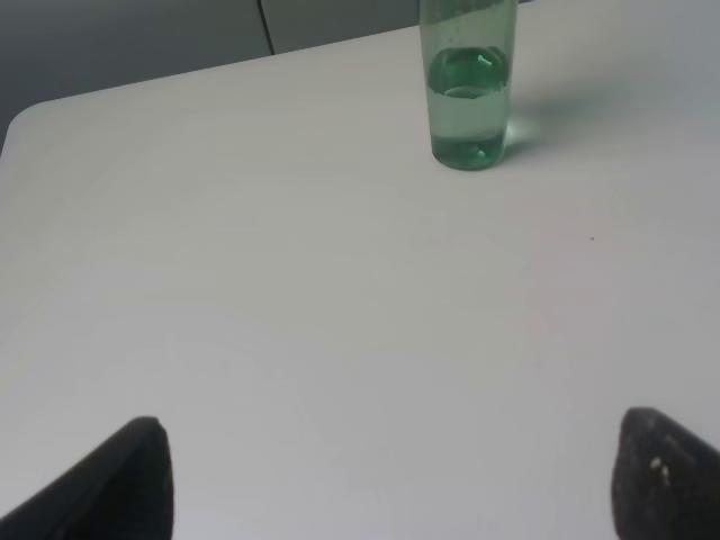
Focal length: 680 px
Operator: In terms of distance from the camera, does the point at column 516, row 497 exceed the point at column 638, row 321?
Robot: No.
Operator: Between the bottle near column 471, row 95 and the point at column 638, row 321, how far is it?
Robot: 18.6 cm.
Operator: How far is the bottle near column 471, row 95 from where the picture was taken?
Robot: 47.4 cm.
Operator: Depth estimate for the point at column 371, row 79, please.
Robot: 61.7 cm.
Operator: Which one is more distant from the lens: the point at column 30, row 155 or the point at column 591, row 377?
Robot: The point at column 30, row 155.
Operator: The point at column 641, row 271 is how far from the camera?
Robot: 44.0 cm.
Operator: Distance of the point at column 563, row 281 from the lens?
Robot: 44.2 cm.
